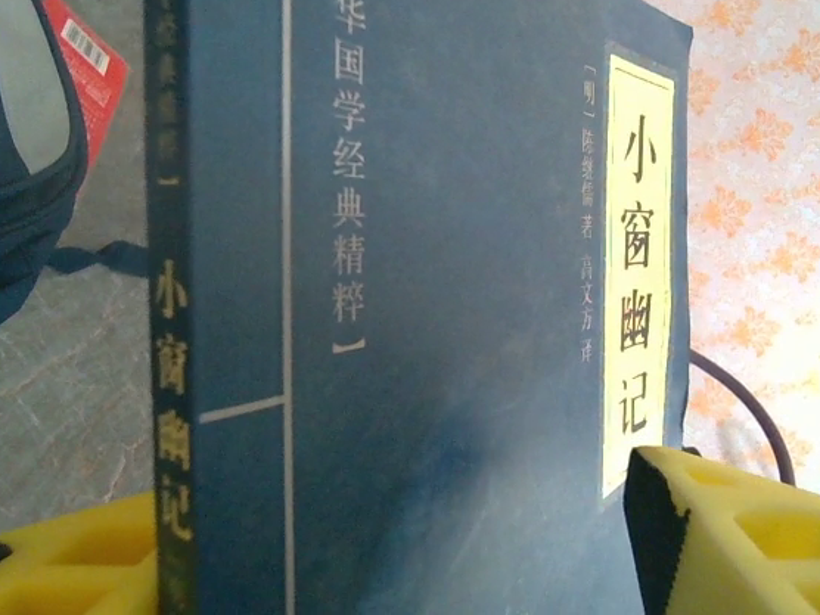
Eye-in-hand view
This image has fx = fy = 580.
The alignment correction needed for the bag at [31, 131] in the gripper's frame is 212 mm left and 5 mm up.
Measured from the fingertips, the book at [415, 117] is 57 mm away.
The bag is at a depth of 290 mm.
